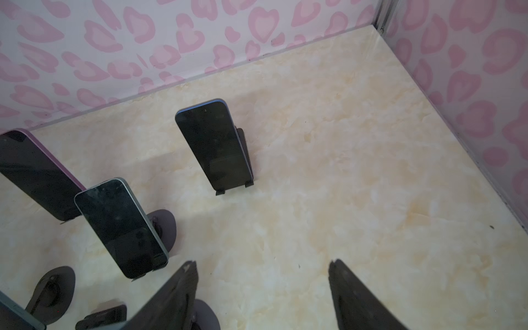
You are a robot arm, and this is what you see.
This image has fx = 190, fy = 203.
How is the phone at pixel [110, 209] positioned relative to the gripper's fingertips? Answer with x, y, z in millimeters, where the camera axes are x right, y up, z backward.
(-216, -8, -170)
